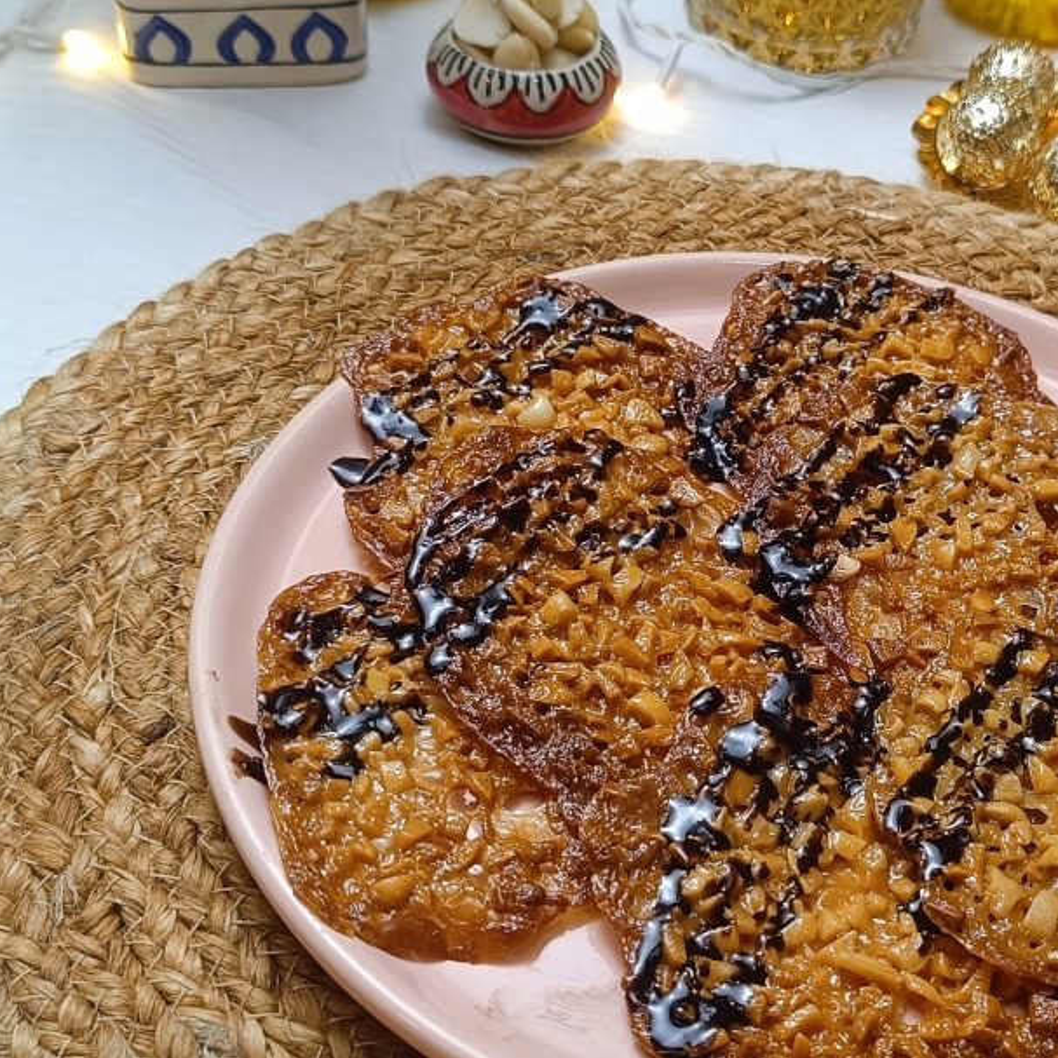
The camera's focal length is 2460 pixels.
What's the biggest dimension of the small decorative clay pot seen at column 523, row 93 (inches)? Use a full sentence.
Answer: Based on the photo, the length of the small decorative clay pot seen at column 523, row 93 is estimated at 2.2 inches.
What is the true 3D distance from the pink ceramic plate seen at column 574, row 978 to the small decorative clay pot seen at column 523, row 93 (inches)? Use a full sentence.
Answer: A string stretched from the pink ceramic plate seen at column 574, row 978 to the small decorative clay pot seen at column 523, row 93 would measure 12.3 inches.
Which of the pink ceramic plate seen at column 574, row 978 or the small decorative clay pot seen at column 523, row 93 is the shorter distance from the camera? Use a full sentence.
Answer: In the depth comparison of the pink ceramic plate seen at column 574, row 978 and the small decorative clay pot seen at column 523, row 93, the closer one is the pink ceramic plate.
